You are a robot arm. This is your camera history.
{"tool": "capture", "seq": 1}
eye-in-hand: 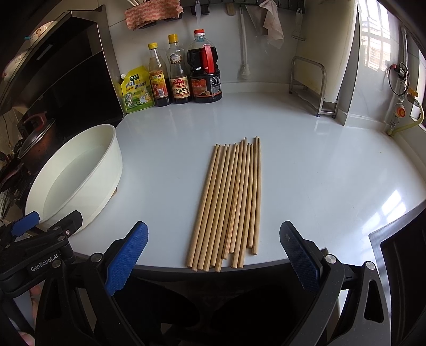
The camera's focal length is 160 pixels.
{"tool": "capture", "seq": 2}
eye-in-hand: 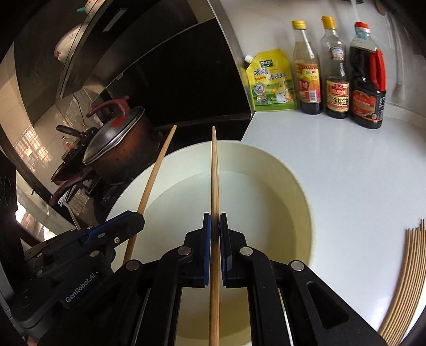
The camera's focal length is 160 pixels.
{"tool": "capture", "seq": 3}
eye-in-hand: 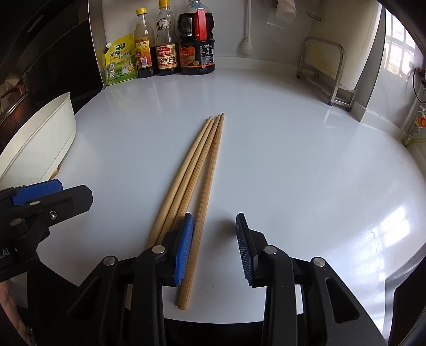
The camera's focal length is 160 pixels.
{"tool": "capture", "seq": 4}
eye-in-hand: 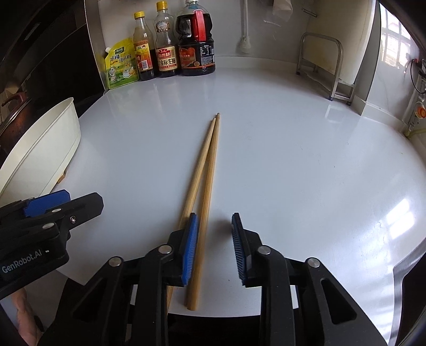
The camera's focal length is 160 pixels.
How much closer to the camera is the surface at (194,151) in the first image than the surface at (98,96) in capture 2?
10.8 inches

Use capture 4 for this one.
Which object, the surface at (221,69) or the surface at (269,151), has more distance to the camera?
the surface at (221,69)

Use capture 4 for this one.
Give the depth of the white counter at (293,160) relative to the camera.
6.7 inches

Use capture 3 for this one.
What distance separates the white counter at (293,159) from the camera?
6.8 inches

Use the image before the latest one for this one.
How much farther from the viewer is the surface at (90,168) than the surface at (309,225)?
1.7 inches

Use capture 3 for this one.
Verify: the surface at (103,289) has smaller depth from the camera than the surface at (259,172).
yes

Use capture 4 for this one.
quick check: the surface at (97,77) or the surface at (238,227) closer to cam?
the surface at (238,227)

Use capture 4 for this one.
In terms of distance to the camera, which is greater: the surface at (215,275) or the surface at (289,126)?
the surface at (289,126)

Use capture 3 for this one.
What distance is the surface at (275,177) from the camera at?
6.2 inches

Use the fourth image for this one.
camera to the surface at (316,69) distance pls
15.2 inches

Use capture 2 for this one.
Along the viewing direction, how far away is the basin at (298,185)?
5.9 inches

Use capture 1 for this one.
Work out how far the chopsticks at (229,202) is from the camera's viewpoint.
9.2 inches

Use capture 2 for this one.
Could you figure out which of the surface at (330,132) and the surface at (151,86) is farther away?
the surface at (151,86)

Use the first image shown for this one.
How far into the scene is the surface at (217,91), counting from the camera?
19.0 inches

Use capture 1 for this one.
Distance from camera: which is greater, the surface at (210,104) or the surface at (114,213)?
the surface at (210,104)

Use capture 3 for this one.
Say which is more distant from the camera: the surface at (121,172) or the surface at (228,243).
the surface at (121,172)

